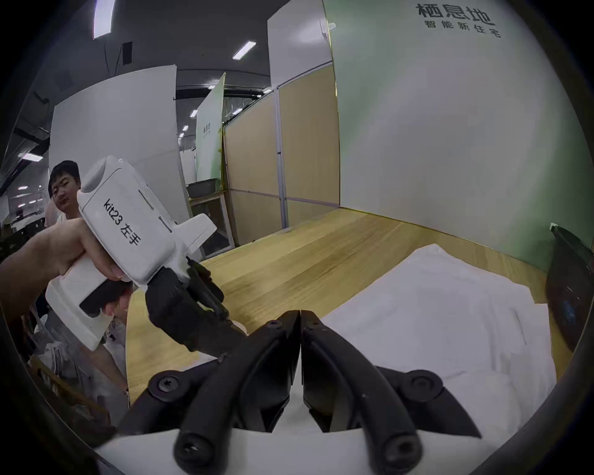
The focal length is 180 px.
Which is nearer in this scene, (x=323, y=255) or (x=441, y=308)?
(x=441, y=308)

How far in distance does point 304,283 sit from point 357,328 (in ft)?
0.439

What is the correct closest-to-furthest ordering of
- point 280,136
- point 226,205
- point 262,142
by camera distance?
point 280,136
point 262,142
point 226,205

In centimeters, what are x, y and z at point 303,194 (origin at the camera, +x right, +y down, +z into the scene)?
(3.4, -22.1, 88.1)

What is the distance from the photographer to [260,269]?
0.366 m

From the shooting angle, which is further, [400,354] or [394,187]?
[394,187]

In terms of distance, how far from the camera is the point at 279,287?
0.312m

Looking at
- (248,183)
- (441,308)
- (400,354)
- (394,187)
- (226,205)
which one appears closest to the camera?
(400,354)

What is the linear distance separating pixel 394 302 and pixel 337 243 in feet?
0.766

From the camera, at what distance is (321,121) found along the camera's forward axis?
639mm

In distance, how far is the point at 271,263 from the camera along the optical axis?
38.5 centimetres

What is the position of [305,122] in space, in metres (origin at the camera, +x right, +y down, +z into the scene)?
(0.038, -0.540, 0.708)

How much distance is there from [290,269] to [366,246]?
201 mm

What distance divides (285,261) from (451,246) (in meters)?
0.458

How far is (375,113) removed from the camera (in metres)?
0.466

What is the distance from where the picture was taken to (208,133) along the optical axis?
175.1 centimetres

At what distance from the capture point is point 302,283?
1.040 feet

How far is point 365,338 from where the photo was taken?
7.42 inches

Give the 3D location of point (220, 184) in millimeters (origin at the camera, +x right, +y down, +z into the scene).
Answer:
(-824, -574, 1717)

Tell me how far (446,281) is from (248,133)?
4.480ft

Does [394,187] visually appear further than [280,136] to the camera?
No

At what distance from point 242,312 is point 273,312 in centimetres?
5.3

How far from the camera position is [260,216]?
1.312 meters
